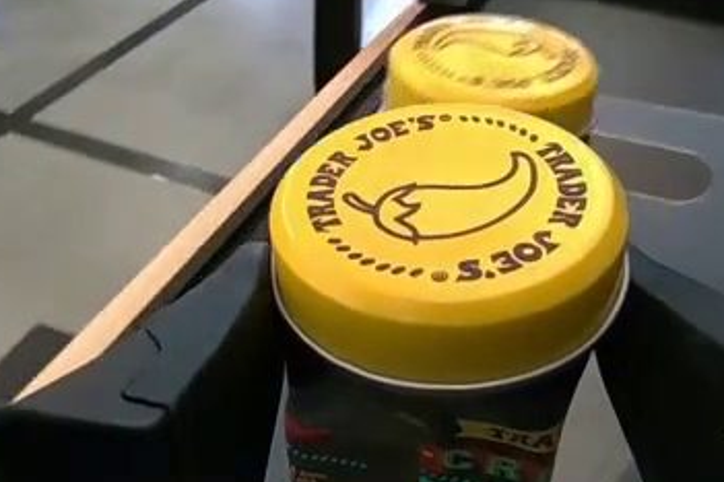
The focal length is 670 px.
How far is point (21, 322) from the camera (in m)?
1.24
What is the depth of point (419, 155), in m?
0.10
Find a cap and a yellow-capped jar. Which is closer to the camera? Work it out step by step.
Cap: pixel (452, 213), depth ≈ 8.5 cm
Yellow-capped jar: pixel (479, 58), depth ≈ 15.0 cm
Compare the depths: 8.5 < 15.0
Answer: cap
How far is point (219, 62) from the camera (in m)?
2.01
